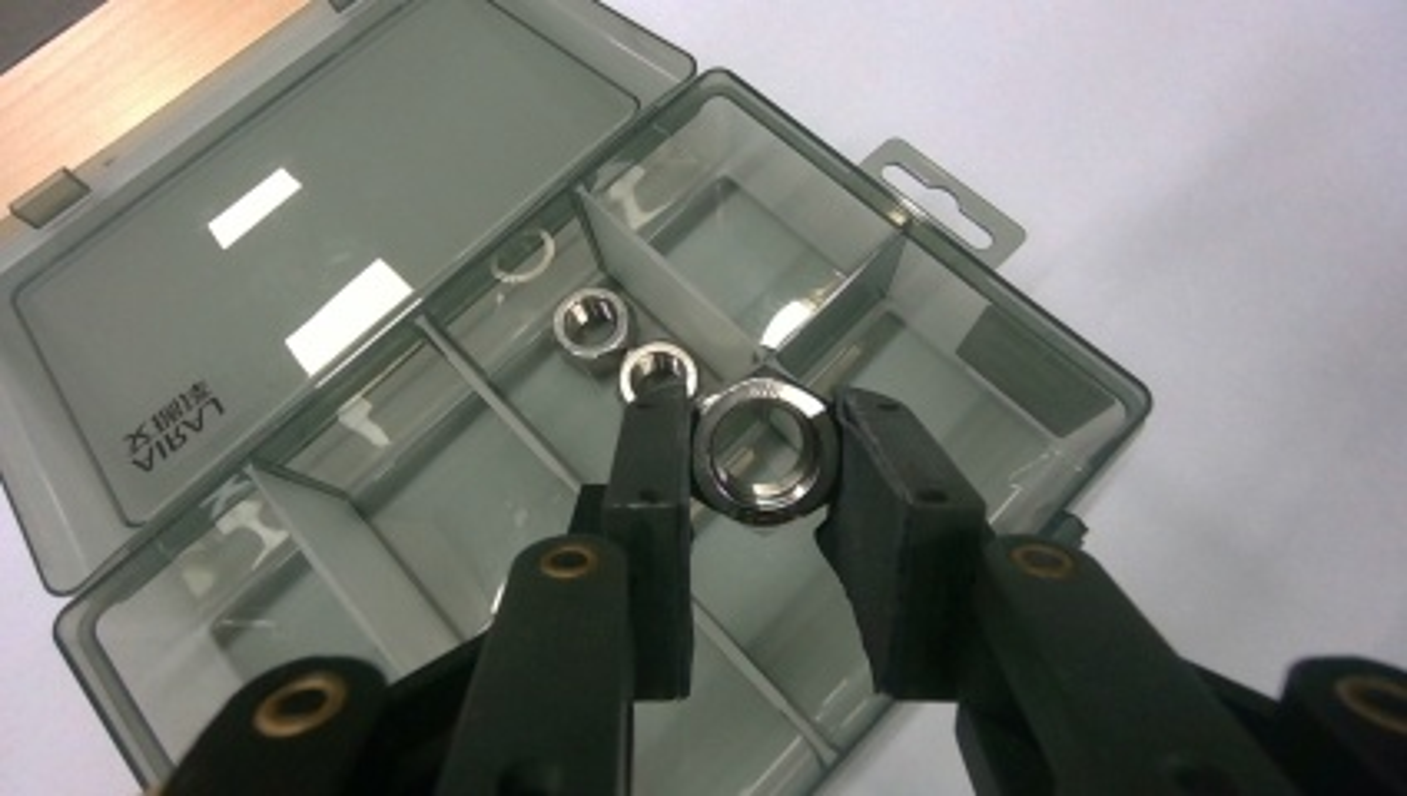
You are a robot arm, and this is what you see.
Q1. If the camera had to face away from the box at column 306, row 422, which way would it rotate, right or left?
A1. right

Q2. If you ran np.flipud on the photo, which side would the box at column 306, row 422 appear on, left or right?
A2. left

